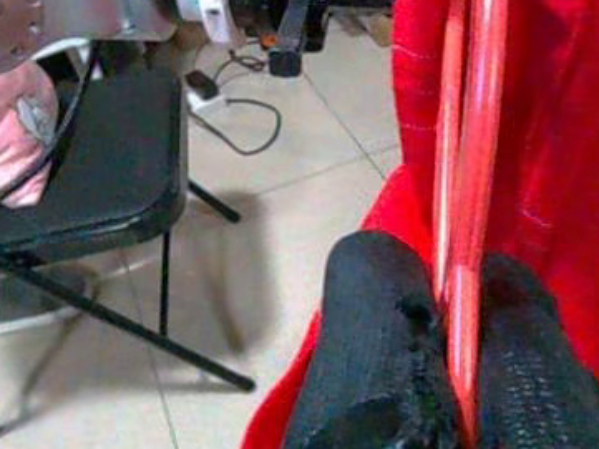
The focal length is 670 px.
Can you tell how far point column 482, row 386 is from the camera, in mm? I'd estimate 64 mm.
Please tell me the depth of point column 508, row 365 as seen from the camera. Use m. That's 0.064 m.
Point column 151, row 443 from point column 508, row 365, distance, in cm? Approximately 109.2 cm.
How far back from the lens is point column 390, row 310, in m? Point column 390, row 310 sits about 0.069 m away.
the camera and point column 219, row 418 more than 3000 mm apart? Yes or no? No
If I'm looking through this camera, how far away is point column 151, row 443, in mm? I'd say 1077 mm.
